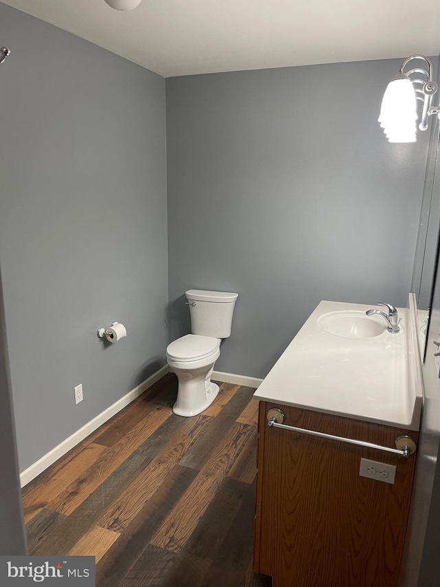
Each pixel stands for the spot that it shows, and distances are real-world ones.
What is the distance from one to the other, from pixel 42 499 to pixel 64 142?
1907mm

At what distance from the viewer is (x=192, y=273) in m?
3.56

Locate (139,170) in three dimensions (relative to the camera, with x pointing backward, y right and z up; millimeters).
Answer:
(-3115, -579, 883)

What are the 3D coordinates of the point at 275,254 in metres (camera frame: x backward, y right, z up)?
(-3.27, 0.42, 0.29)

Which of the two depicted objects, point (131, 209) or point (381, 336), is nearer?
point (381, 336)

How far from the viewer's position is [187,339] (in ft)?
10.6

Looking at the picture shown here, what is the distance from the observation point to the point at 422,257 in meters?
2.18

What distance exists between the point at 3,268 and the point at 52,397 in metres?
0.83

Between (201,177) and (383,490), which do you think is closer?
(383,490)

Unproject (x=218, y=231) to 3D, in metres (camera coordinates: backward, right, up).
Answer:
(-3.40, -0.01, 0.48)

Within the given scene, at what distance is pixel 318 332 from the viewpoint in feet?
7.45

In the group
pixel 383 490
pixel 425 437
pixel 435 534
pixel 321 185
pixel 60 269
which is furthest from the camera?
pixel 321 185

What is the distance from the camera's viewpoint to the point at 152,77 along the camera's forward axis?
316 centimetres

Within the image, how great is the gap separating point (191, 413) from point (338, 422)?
1.79 meters

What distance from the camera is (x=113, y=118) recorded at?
2791 mm

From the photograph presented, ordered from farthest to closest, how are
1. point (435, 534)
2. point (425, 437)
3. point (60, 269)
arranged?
point (60, 269) → point (425, 437) → point (435, 534)

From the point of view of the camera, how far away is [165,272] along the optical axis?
362 centimetres

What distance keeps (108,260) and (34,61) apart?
1192 millimetres

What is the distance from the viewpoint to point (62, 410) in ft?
8.43

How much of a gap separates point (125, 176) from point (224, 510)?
215cm

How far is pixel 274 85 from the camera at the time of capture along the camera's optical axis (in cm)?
304

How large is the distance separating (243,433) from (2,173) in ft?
6.81

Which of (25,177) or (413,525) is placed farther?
(25,177)
